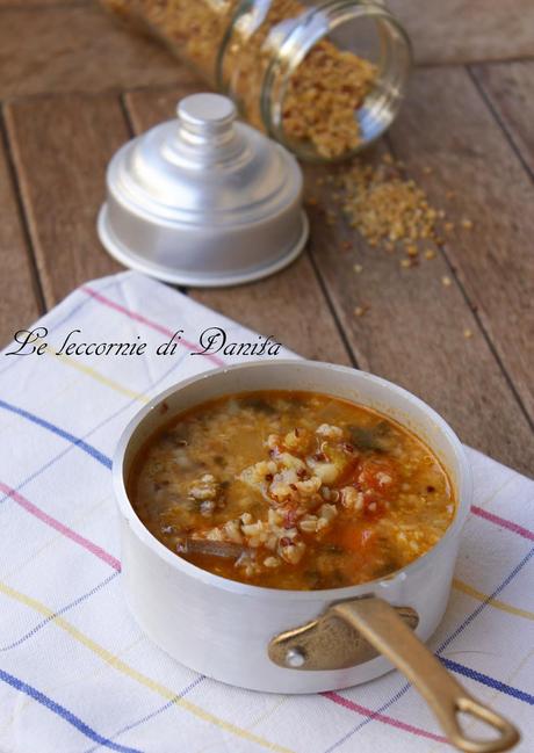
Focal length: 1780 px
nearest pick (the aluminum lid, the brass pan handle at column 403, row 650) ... the brass pan handle
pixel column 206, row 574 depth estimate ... 57.7 cm
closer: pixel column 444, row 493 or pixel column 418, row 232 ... pixel column 444, row 493
